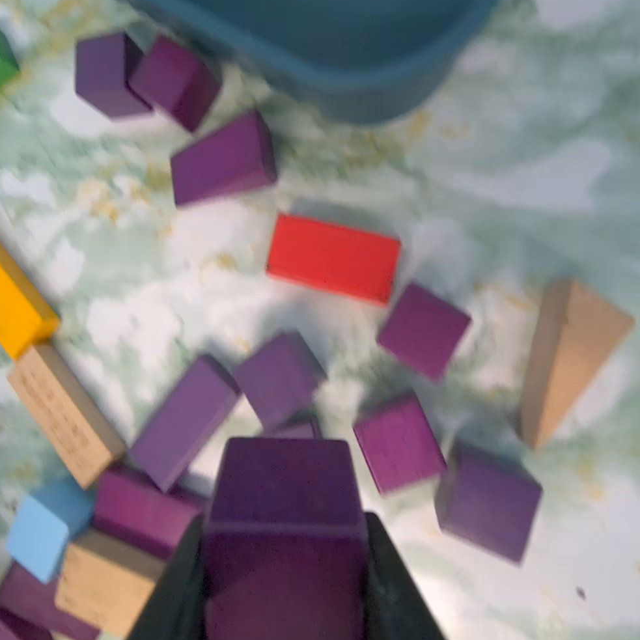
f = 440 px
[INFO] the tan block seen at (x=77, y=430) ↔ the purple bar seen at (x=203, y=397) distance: 72 mm
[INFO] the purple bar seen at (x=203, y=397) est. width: 29 mm
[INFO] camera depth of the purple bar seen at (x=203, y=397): 214 mm
